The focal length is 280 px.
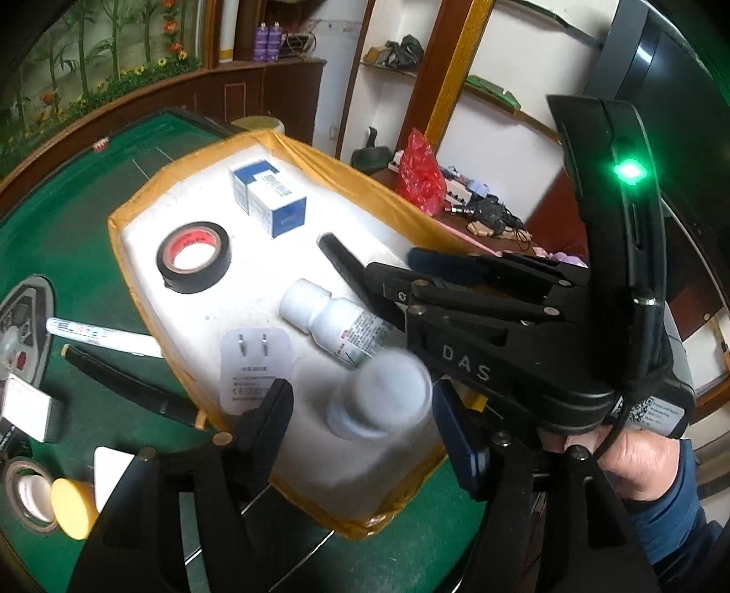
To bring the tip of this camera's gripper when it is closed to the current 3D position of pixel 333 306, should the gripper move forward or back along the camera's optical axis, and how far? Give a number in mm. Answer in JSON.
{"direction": "forward", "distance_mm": 35}

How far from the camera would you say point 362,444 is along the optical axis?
0.499 feet

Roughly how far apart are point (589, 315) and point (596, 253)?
0.113ft

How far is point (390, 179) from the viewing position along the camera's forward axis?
3.440 feet

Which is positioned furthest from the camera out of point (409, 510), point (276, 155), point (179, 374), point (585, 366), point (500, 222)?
point (500, 222)

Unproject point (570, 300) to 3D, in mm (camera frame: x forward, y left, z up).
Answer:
(99, -92, 4)

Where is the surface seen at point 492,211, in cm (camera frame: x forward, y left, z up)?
(97.6, -51.3, 38.0)

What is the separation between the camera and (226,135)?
33.0cm

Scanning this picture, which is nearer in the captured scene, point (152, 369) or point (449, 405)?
point (449, 405)

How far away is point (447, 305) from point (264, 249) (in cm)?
15.6

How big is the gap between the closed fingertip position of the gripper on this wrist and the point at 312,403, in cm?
4.8

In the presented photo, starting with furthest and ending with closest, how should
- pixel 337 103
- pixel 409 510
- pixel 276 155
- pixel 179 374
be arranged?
pixel 337 103 > pixel 276 155 > pixel 409 510 > pixel 179 374

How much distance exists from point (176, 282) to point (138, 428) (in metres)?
0.105

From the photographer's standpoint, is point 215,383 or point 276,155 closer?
point 215,383

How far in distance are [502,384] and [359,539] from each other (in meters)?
0.093

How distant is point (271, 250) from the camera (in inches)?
8.36

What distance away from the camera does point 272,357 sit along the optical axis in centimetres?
14.6

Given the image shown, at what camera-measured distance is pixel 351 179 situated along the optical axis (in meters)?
0.222

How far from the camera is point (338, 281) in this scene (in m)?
0.208

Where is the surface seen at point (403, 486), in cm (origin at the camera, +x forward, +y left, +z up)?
(12.5, -2.1, -9.3)

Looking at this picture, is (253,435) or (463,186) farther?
(463,186)

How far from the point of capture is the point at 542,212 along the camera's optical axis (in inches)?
38.03

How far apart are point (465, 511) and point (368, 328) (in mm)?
140

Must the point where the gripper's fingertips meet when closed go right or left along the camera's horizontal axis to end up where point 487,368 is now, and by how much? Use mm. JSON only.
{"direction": "right", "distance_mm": 40}

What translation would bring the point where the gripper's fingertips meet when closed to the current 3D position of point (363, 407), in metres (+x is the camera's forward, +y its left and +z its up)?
(-0.028, -0.001, -0.003)

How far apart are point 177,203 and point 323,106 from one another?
4.989 feet

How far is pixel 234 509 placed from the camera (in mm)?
50
